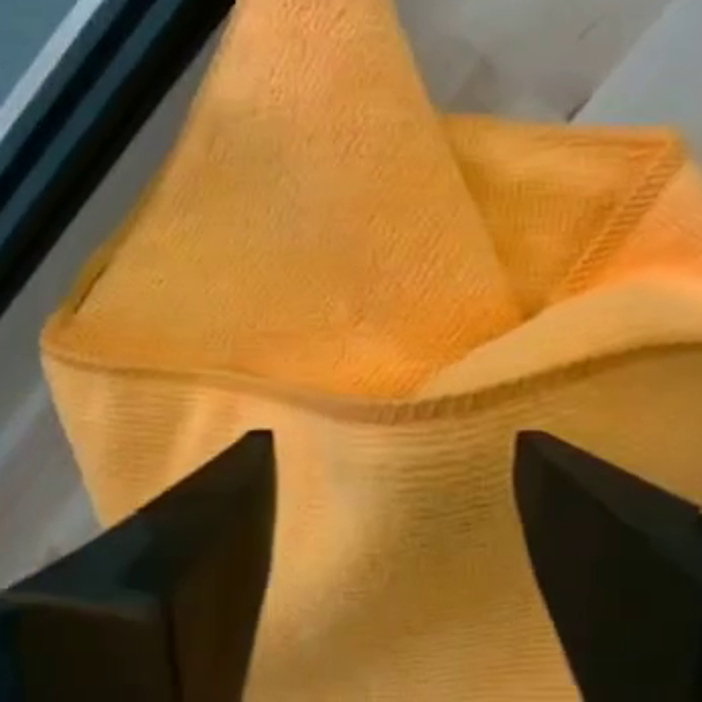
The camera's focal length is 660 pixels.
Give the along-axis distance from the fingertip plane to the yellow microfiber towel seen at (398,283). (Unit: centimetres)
5.8 cm
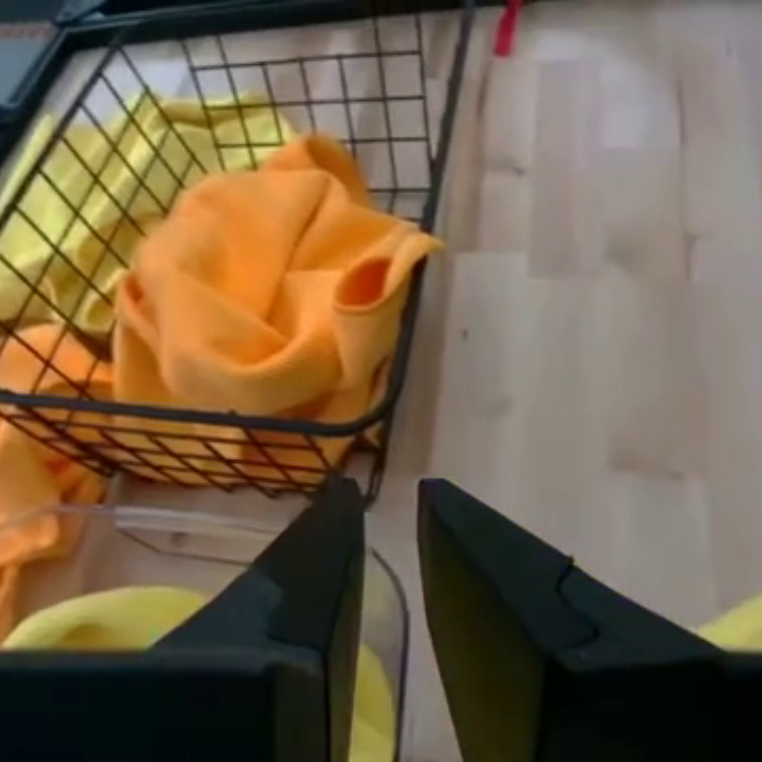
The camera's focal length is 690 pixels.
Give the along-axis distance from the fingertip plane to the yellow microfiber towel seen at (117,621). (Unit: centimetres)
10.5 cm
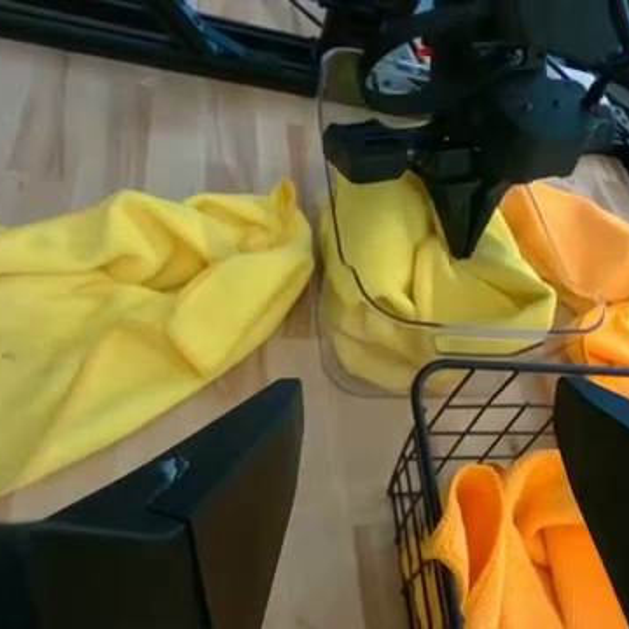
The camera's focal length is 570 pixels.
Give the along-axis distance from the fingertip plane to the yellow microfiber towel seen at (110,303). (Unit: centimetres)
22.2 cm
